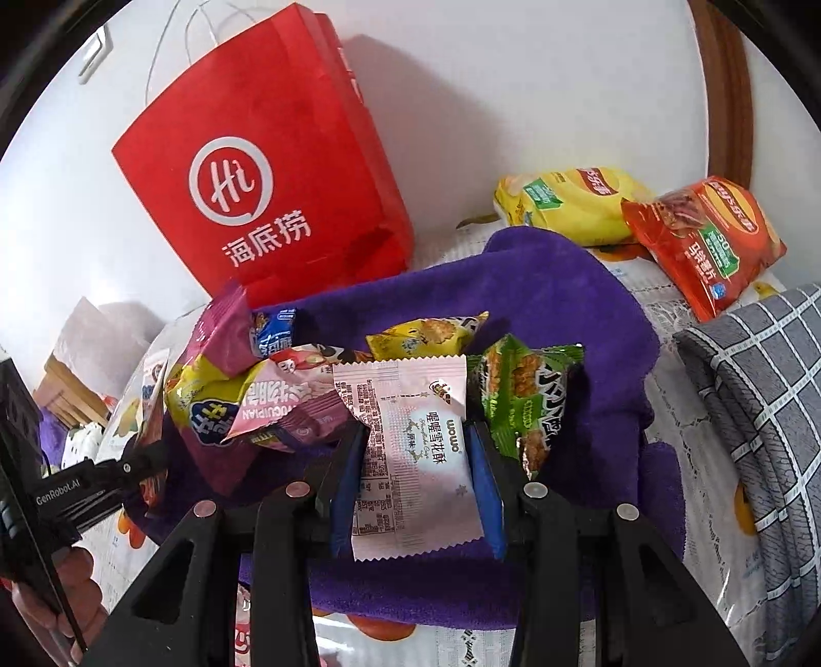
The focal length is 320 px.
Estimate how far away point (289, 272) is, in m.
0.278
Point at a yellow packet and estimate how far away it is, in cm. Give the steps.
Position in the image: (426, 336)
Edges: (368, 344), (475, 333)
Size in the image = sqrt((475 - 368)**2 + (344 - 333)**2) = 108 px
Physical size ~ 5.9 cm
Depth = focal length * physical size / size in the image = 320 * 5.9 / 108 = 17.5 cm
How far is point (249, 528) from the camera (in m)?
0.064
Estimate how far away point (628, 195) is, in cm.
22.8
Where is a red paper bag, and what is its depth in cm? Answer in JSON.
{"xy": [257, 163], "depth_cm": 19.4}
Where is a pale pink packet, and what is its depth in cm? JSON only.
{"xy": [417, 501], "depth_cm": 10.4}
